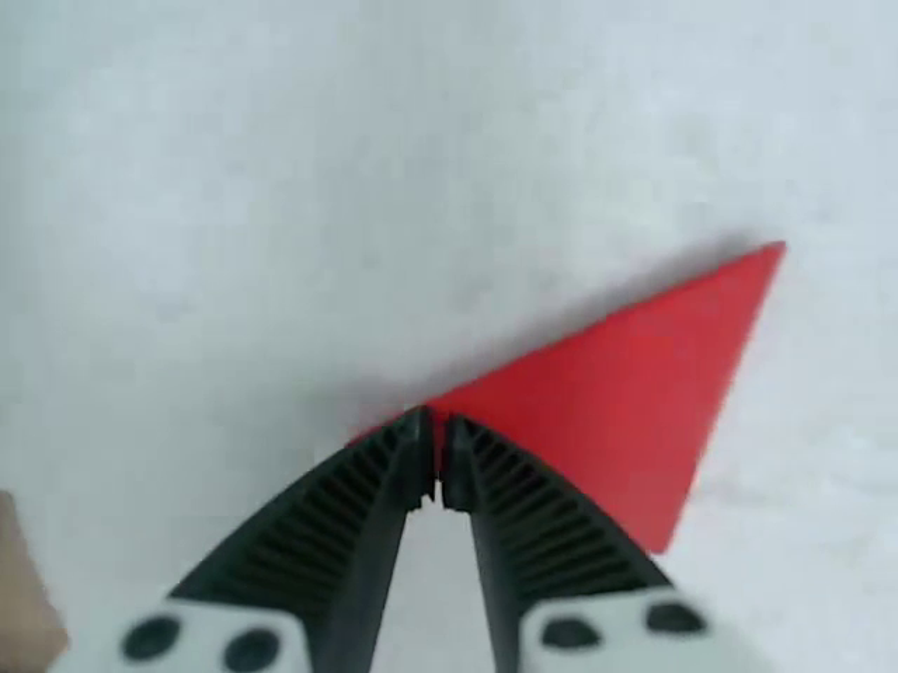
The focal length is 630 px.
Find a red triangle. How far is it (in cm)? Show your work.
Pixel: (615, 403)
Edges: (604, 320), (686, 495)
Size in the image = sqrt((686 - 604)**2 + (495 - 320)**2) = 193 px
True size ~ 4.3 cm
Depth = focal length * true size / size in the image = 630 * 4.3 / 193 = 14.0 cm
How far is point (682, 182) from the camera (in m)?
0.139
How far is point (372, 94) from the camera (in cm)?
14.0
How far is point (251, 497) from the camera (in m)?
0.148
